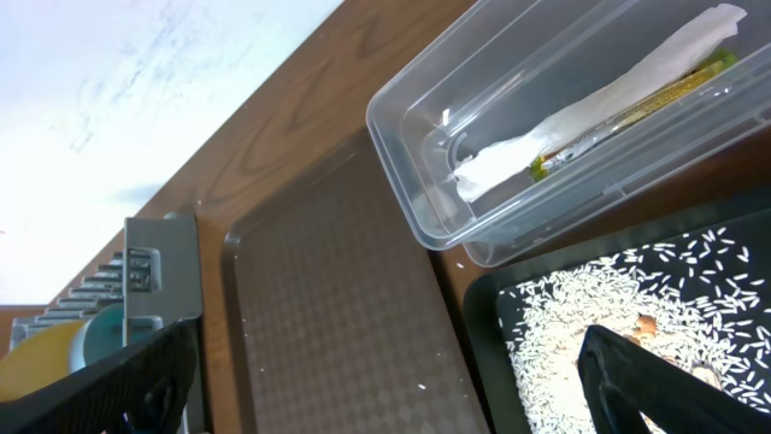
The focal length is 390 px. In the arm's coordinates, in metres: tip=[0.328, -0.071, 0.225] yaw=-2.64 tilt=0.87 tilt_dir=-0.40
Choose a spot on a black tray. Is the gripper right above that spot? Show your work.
Black tray: at (694, 218)
Where the gripper would land: (575, 322)
Gap right in the picture ≈ 0.075 m
Gap up in the picture ≈ 0.065 m
Picture right, in the arm's axes = (cos(yaw), sin(yaw)) = (cos(-2.64), sin(-2.64)) = (-0.877, -0.481)
Picture up, in the arm's axes = (-sin(yaw), cos(yaw)) = (0.481, -0.877)
Move = gap right × picture right + gap up × picture up = 0.075 × (-0.877, -0.481) + 0.065 × (0.481, -0.877) = (-0.035, -0.093) m
Goal = tip + move = (0.328, -0.071) + (-0.035, -0.093) = (0.293, -0.164) m
Distance to move = √((-0.035)² + (-0.093)²) = 0.099 m
Lined up (within 0.02 m)? 0.099 ≥ 0.02, so no
